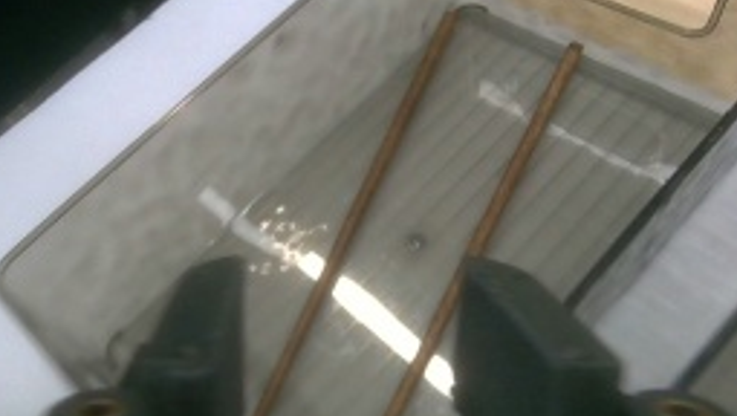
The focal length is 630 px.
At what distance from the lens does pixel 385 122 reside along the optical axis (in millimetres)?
308

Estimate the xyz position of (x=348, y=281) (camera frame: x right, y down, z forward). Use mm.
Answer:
(-9, 31, 265)

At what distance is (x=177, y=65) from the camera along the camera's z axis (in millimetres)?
356

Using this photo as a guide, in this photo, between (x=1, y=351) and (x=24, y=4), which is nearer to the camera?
(x=1, y=351)

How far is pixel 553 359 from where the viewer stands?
7.4 cm

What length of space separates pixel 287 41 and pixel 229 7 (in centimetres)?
13.6

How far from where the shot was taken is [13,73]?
110.1 centimetres

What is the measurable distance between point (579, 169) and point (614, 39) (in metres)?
0.07

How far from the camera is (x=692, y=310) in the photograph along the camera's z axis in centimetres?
24.3

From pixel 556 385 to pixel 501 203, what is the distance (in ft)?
0.67

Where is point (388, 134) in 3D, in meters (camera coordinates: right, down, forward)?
(0.008, -0.034, 0.303)

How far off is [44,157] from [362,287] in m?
0.20

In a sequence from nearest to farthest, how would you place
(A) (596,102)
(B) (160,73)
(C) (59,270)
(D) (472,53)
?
(C) (59,270) → (A) (596,102) → (D) (472,53) → (B) (160,73)

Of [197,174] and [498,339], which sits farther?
[197,174]

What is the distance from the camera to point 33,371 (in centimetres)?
26.3

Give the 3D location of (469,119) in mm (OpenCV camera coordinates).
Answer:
(45, -40, 302)

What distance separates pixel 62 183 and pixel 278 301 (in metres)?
0.15

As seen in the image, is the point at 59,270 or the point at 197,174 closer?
the point at 59,270

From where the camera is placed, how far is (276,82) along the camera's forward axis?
10.50 inches

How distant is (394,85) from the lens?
0.32 meters

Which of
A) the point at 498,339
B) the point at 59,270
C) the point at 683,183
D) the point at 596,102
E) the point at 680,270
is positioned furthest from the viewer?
the point at 596,102

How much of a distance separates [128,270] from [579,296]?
0.18 m

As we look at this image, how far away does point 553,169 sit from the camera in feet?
0.93
